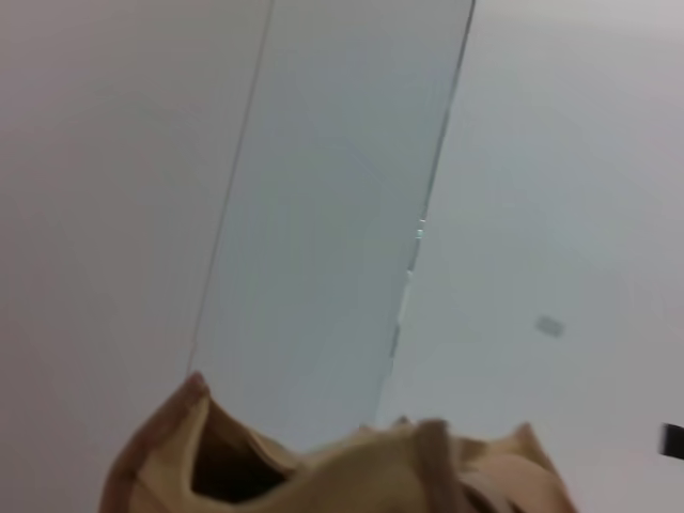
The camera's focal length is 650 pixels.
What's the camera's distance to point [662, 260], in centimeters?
roughly 78.3 cm
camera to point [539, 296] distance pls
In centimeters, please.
roughly 83.0 cm
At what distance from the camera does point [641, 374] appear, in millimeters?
roughly 780 mm
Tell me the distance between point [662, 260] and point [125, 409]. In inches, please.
roughly 24.6 in
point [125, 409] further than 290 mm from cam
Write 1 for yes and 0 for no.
1
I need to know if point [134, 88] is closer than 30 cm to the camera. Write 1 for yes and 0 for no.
0
